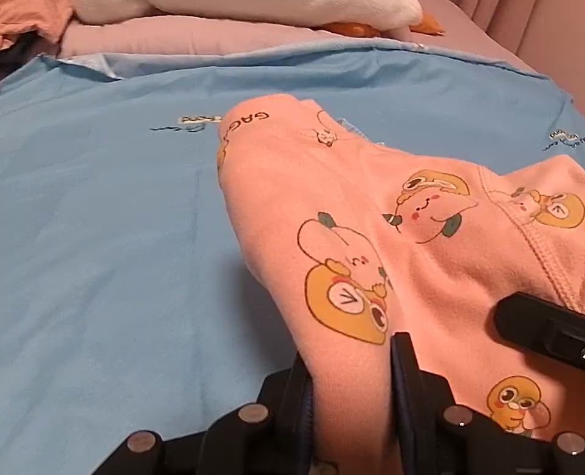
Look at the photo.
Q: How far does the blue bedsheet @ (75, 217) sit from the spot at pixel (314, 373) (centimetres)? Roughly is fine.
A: 30
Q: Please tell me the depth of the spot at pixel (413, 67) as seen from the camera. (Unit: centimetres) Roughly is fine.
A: 53
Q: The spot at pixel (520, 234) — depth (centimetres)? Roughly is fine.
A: 12
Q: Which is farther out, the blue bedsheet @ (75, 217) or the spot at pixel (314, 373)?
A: blue bedsheet @ (75, 217)
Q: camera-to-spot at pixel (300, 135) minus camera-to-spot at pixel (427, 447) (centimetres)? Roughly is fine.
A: 9
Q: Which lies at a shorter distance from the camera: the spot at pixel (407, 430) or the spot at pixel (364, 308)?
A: spot at pixel (407, 430)
